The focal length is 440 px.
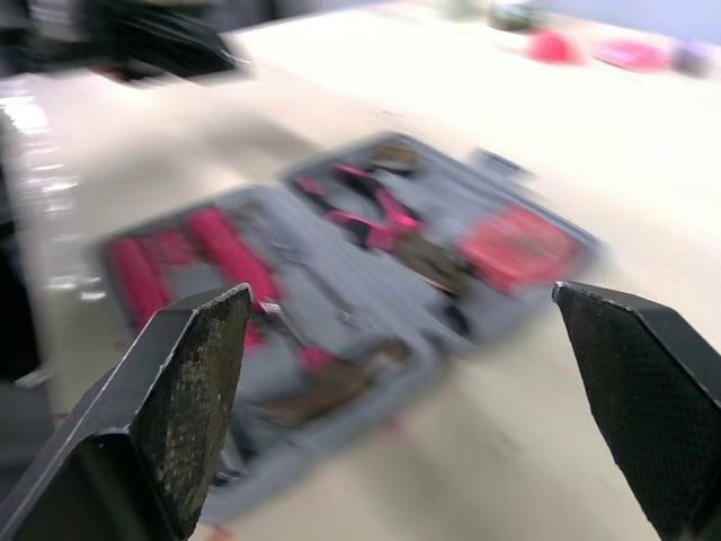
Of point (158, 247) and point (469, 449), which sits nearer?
point (469, 449)

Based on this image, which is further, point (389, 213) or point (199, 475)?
point (389, 213)

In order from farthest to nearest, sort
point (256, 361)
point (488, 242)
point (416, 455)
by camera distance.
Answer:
point (488, 242) > point (256, 361) > point (416, 455)

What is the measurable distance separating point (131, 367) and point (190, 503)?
0.02 metres

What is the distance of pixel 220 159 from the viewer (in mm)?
376

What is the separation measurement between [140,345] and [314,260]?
0.19 m

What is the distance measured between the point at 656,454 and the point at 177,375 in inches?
2.88

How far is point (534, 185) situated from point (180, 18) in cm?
25.9

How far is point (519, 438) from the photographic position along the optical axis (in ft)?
0.59

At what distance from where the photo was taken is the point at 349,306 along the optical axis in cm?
22.8

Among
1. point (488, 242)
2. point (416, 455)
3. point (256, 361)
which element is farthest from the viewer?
point (488, 242)

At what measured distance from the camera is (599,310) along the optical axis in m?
0.08

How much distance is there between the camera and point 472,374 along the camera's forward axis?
0.678ft

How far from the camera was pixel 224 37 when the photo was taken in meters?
0.27

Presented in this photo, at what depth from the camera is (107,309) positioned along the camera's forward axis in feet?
0.80

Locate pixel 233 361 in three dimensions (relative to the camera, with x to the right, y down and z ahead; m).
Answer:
(-0.026, 0.018, 0.089)

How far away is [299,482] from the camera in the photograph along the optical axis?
173 mm

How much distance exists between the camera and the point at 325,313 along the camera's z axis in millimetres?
224

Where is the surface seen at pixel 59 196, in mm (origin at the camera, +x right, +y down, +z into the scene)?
(-235, -57, 343)

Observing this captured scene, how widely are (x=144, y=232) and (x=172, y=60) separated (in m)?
0.11

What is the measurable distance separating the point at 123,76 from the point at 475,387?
278 millimetres

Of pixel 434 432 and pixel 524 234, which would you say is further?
pixel 524 234

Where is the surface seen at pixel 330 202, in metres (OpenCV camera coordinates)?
(-0.021, -0.045, 0.299)
